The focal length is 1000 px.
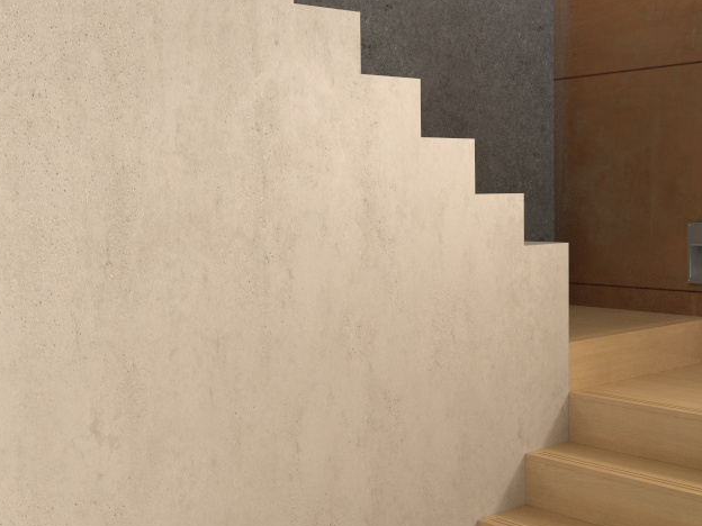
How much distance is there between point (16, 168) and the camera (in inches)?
87.8

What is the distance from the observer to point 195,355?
2.58 meters

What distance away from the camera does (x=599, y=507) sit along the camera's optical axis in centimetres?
332

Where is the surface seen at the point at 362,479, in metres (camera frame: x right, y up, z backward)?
(0.03, -0.65, -3.01)

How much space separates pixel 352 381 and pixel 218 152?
2.67ft

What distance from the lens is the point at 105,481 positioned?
7.94ft

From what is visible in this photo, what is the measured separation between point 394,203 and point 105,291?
1009 millimetres

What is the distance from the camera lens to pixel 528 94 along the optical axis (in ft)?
15.5

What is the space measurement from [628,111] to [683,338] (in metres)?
1.06

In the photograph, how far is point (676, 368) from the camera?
4.16 meters

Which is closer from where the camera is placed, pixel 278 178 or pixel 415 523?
pixel 278 178

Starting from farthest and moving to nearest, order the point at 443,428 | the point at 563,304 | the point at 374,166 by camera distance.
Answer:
the point at 563,304 → the point at 443,428 → the point at 374,166

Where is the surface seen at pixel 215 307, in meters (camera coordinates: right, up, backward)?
(-0.36, -0.12, -2.62)

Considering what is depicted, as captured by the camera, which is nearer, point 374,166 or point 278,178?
point 278,178

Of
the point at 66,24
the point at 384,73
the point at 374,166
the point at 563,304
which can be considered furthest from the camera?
the point at 384,73

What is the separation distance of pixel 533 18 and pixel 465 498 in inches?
95.6

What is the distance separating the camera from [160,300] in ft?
8.22

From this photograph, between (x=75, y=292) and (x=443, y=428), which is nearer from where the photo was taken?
(x=75, y=292)

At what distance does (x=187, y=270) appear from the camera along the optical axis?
2557 mm

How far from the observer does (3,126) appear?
2.20 m

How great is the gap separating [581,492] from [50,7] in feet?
7.44

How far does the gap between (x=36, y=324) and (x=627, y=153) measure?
310 centimetres

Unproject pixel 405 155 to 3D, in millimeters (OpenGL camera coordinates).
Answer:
(166, 329, -3074)
